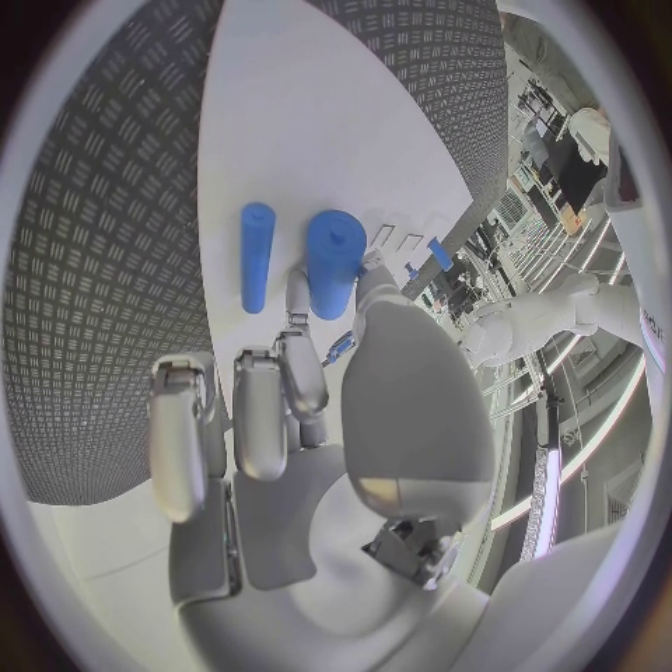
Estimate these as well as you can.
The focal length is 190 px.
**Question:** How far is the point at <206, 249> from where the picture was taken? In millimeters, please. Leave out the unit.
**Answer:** 73

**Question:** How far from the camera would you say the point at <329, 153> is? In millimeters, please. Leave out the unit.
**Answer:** 72

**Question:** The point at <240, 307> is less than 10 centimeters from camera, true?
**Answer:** No

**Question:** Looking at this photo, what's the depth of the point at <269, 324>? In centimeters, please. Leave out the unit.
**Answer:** 15.7

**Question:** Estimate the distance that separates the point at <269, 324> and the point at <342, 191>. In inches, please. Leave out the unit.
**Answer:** 4.1

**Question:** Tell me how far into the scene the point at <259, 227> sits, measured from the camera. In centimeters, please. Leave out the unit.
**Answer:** 6.7

